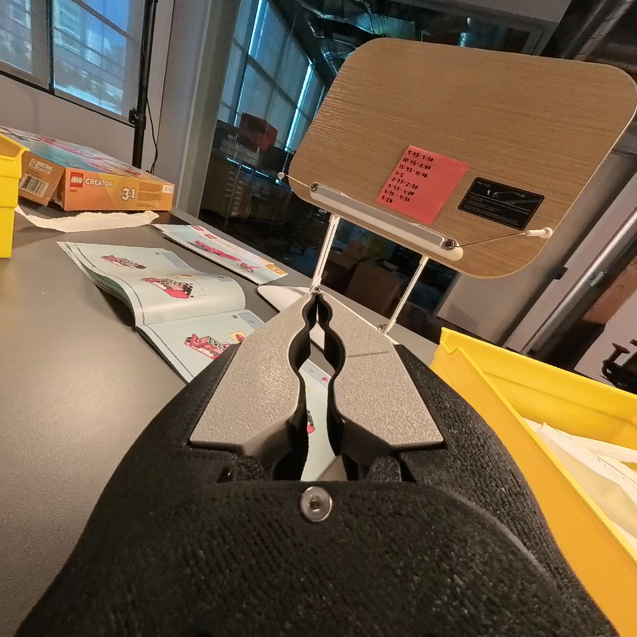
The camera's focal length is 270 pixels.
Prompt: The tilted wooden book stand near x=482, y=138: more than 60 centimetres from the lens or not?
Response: No

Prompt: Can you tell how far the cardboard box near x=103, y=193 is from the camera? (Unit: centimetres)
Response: Close to 43.6 centimetres.

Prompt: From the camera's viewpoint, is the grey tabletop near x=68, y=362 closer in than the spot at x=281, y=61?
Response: Yes

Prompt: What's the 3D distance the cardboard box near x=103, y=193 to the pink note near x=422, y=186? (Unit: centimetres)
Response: It comes to 49.1 centimetres.

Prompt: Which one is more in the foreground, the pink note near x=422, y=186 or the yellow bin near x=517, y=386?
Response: It's the yellow bin.

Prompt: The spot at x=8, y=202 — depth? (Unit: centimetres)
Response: The camera is 22.8 centimetres from the spot at x=8, y=202.

